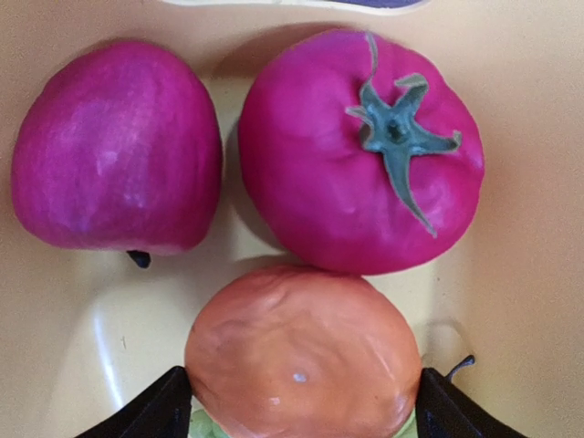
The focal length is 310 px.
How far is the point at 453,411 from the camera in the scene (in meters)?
0.064

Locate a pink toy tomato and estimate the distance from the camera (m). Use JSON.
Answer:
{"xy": [356, 154], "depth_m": 0.070}

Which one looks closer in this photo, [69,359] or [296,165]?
[296,165]

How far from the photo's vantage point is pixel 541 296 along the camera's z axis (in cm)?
8.9

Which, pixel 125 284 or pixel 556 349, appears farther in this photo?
pixel 125 284

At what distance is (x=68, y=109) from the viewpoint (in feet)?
0.190

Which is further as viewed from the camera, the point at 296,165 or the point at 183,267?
the point at 183,267

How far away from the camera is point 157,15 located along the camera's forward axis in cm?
6.5

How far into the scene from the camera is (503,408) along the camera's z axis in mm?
97

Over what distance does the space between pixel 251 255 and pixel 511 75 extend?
121mm

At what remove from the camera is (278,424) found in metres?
0.076

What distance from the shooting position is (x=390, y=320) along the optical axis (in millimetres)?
81

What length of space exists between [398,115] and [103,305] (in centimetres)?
14.3

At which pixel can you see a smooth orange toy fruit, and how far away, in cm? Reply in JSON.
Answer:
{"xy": [306, 352], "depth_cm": 8.0}

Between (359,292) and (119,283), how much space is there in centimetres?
10.8

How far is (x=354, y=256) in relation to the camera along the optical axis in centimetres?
7.9

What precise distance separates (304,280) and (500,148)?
92 mm

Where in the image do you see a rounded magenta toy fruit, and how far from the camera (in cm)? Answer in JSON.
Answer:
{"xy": [114, 150], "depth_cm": 6.1}

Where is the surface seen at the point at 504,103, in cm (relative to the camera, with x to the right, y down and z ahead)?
(7.3, -4.5, 8.7)

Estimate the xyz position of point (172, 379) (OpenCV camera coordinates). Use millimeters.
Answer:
(-39, 46, 81)
